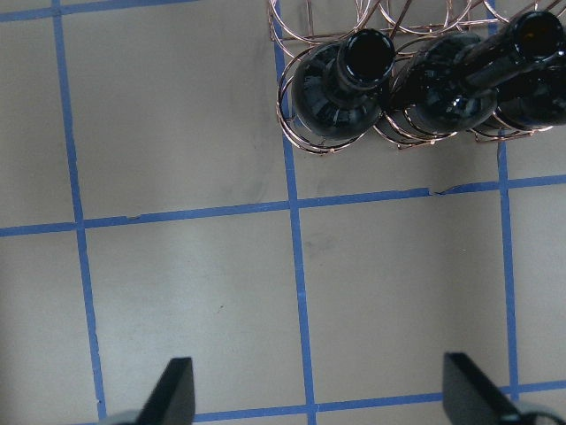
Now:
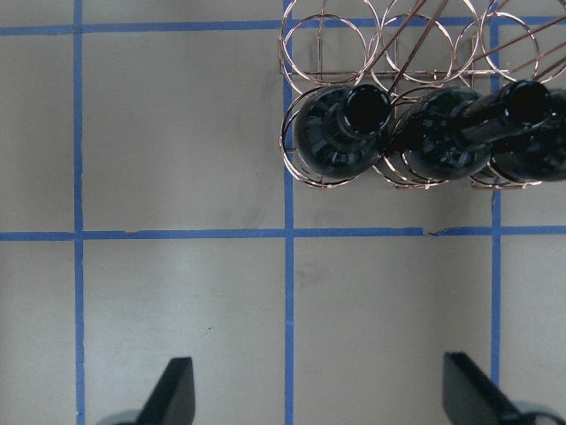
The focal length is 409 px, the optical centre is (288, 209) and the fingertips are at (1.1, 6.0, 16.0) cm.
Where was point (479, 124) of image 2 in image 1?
[483, 67]
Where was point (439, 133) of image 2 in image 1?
[442, 82]
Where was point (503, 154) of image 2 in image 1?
[509, 102]
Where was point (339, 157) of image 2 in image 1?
[340, 116]
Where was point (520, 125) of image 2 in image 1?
[531, 60]
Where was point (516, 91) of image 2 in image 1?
[525, 23]
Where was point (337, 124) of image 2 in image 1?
[337, 79]
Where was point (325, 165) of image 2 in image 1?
[326, 126]
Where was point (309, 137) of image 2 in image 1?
[309, 99]
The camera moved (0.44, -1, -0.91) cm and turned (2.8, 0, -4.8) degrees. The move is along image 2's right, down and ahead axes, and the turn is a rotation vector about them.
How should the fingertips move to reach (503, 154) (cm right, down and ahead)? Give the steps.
Same point in image 1: (509, 102)
Lens distortion: small, but there's too little parallax to triangulate reliably
Depth by eye ≈ 33.4 cm
Right of the camera = (x - centre x) · depth / focal length = (503 - 288) · 33.4 / 409 = 17.6 cm
Down from the camera = (y - centre y) · depth / focal length = (154 - 209) · 33.4 / 409 = -4.5 cm
From the fingertips = (right, down, depth) - fingertips = (17.6, -4.5, 33.4) - (1.1, 6.0, 16.0) = (16.5, -10.5, 17.4) cm
Between the fingers? no
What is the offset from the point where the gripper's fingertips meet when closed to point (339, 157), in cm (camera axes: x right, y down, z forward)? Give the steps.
Same point in image 1: (340, 116)
Lens distortion: small
Corrected for the turn = (340, 116) rotated by (-2.8, 0, 4.8) degrees = (346, 141)
Shift in y = 141 - 157 = -16 px
Pixels from centre = 141 - 209 = -68 px
Depth = (focal length · move down - pixels from centre · move ahead) / shift = (409 · (-1) - (-68) · (-0.91)) / (-16) = (-409 - 61.88) / (-16) = -470.88 / (-16) = 29.4 cm
Right of the camera = (x - centre x) · depth / focal length = (339 - 288) · 29.4 / 409 = 3.7 cm
Down from the camera = (y - centre y) · depth / focal length = (157 - 209) · 29.4 / 409 = -3.7 cm
From the fingertips = (right, down, depth) - fingertips = (3.7, -3.7, 29.4) - (1.1, 6.0, 16.0) = (2.6, -9.7, 13.4) cm
Between the fingers? no
